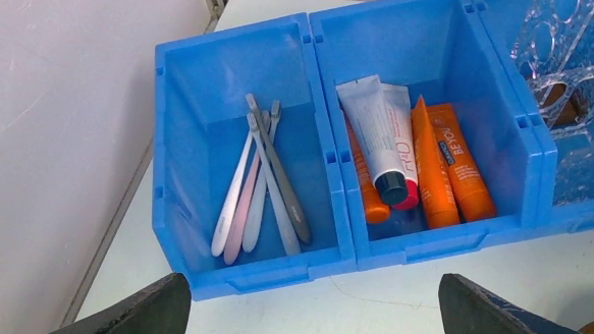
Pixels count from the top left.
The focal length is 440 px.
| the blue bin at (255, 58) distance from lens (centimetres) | 45.0 |
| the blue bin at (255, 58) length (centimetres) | 25.3 |
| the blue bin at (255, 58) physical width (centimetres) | 14.8 |
